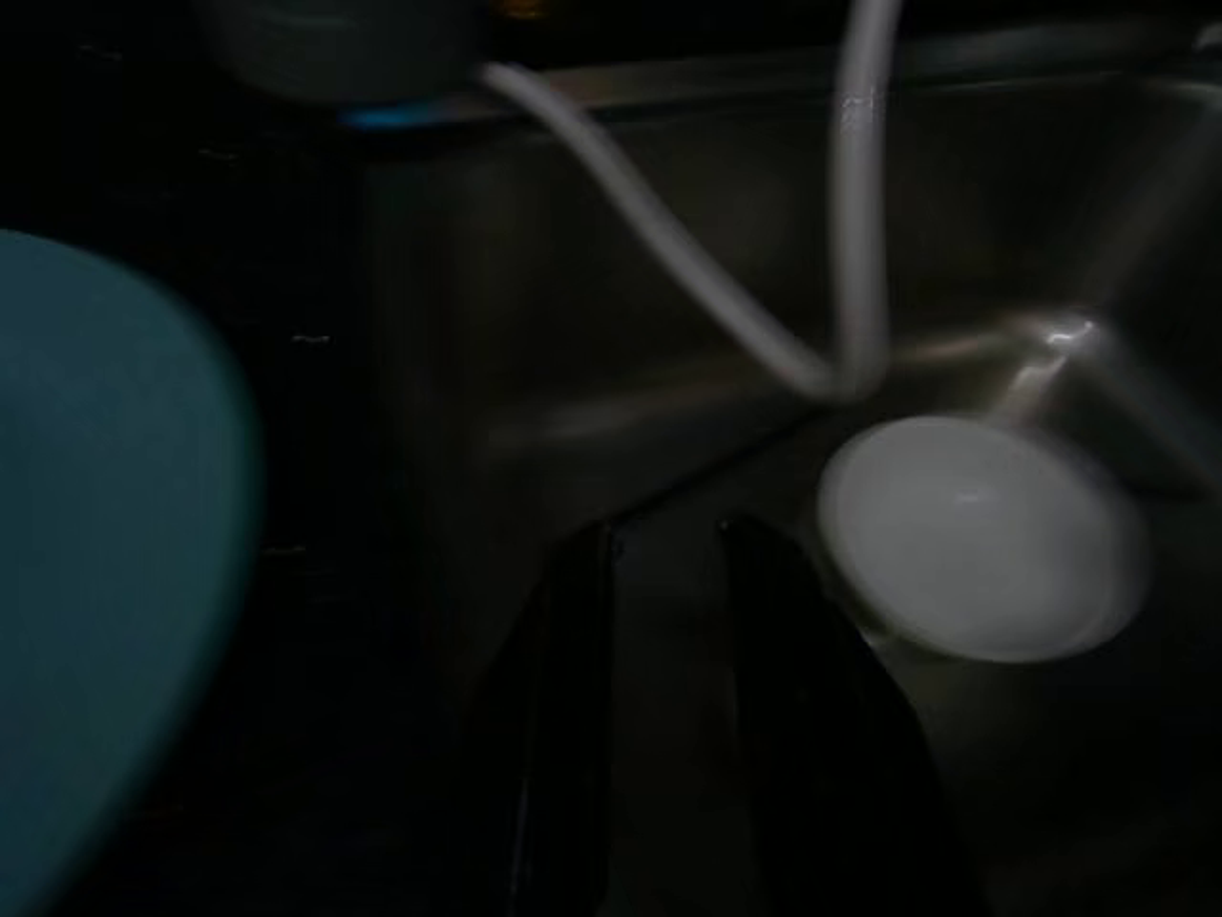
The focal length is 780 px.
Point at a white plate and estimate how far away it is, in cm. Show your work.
Location: (984, 539)
Endpoints: (818, 521), (1148, 558)
Size in the image = √((1148 − 818)² + (558 − 521)²) = 332 px
Real size ≈ 19.2 cm
Depth = focal length × real size / size in the image = 780 × 19.2 / 332 = 45.1 cm
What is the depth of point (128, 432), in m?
0.172
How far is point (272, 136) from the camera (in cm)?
26.7
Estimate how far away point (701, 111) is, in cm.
35.1
